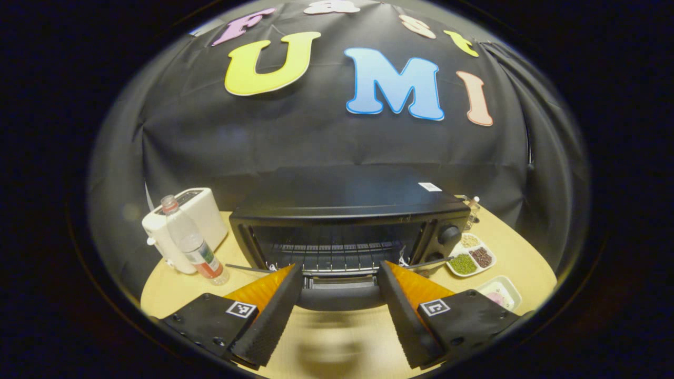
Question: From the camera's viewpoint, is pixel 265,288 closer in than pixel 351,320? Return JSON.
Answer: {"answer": true}

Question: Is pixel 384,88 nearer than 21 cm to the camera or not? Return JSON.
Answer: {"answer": false}

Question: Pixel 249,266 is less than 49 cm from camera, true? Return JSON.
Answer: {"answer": true}

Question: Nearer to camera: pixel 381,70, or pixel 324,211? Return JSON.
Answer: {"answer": "pixel 324,211"}

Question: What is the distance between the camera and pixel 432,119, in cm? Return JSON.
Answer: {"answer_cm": 45.4}

